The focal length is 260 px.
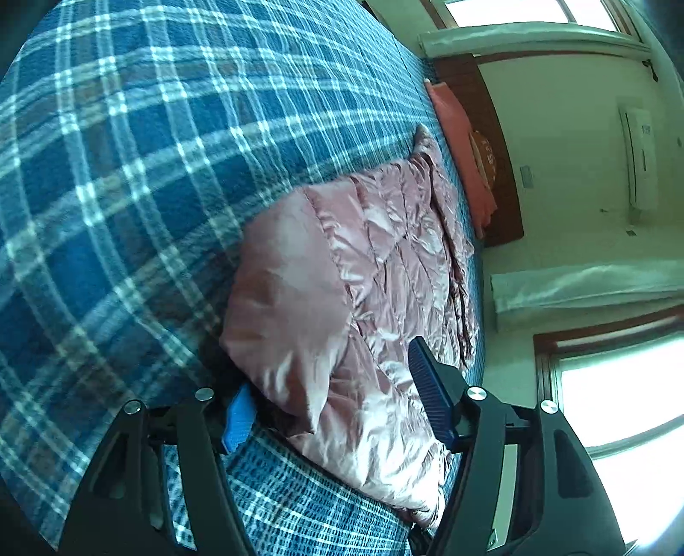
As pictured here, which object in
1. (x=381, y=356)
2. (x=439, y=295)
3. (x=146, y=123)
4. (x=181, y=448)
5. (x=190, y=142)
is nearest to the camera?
(x=181, y=448)

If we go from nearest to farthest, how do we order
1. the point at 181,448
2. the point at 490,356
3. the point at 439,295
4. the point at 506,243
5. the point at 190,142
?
the point at 181,448
the point at 190,142
the point at 439,295
the point at 490,356
the point at 506,243

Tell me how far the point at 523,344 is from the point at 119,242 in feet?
4.714

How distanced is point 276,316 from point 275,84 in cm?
16.5

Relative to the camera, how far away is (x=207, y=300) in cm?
10.4

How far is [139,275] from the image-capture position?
7.9 centimetres

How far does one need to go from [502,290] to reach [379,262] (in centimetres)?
108.3

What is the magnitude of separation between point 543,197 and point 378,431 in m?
2.276

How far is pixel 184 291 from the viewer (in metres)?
0.096

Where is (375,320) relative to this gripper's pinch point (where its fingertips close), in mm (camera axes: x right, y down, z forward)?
(26, -2, 72)

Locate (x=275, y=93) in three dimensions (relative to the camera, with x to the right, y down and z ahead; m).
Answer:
(-0.046, -0.130, 0.150)

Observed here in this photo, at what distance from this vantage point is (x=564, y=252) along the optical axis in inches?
57.13

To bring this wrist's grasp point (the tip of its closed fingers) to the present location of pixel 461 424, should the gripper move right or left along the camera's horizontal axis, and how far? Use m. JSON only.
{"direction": "right", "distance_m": 0.036}

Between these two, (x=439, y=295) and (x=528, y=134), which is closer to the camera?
(x=439, y=295)

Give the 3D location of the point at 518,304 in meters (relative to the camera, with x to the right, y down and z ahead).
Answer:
(0.808, 0.124, 1.014)

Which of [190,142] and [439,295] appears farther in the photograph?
[439,295]

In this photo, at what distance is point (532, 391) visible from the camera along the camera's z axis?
33.09 inches

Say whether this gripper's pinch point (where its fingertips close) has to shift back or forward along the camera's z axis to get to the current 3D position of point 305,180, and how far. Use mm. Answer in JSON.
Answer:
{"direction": "forward", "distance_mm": 43}

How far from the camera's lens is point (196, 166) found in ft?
0.337

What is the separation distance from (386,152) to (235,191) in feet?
0.832

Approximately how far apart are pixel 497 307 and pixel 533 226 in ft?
4.115

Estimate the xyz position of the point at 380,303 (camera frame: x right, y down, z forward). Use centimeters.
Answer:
(3.1, 2.0, 21.1)

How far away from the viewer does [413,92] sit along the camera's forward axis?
0.689 metres

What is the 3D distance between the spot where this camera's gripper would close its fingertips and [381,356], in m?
0.083

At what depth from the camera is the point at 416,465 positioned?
15.7 cm

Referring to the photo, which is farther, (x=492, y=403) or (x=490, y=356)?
(x=490, y=356)

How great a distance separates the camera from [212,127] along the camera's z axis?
10.9cm
